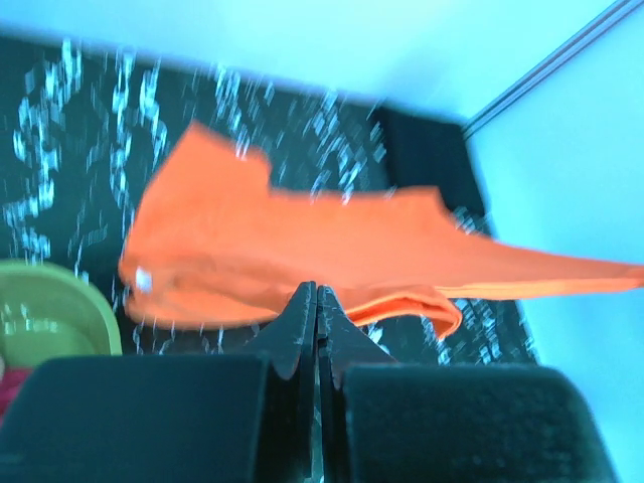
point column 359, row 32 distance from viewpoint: 68.0 centimetres
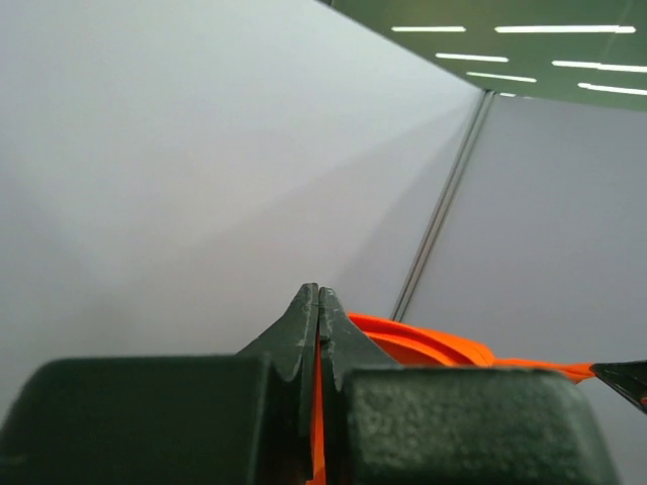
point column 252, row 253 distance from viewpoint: 86.0 centimetres
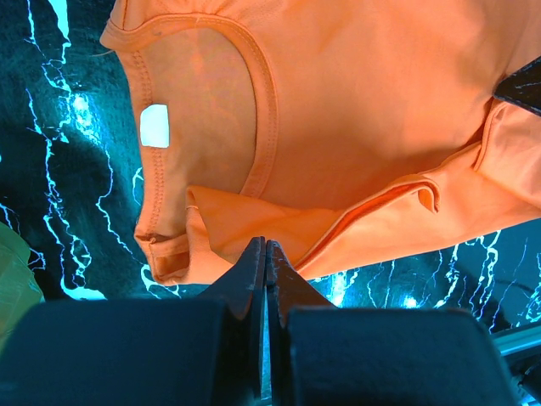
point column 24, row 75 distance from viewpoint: 18.3 centimetres
